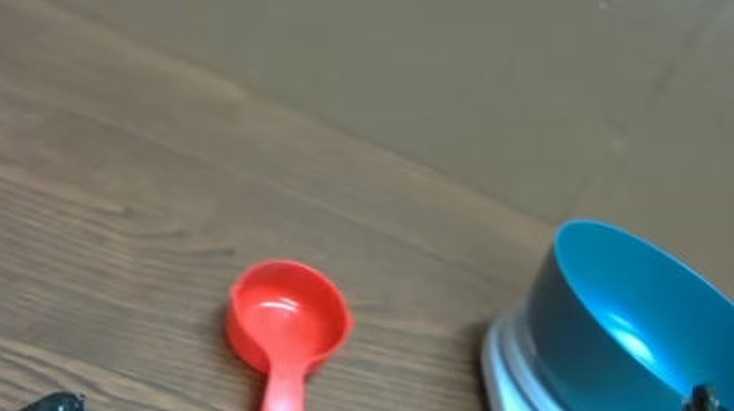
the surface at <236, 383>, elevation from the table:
0.0 centimetres.
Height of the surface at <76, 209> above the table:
0.0 centimetres.
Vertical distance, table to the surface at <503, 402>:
2.2 centimetres.
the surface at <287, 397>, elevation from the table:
2.2 centimetres.
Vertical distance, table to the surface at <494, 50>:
13.5 centimetres.
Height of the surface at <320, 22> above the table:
8.8 centimetres.
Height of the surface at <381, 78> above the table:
6.4 centimetres.
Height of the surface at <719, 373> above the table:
6.9 centimetres.
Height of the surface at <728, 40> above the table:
24.3 centimetres.
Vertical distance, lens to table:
24.0 centimetres.
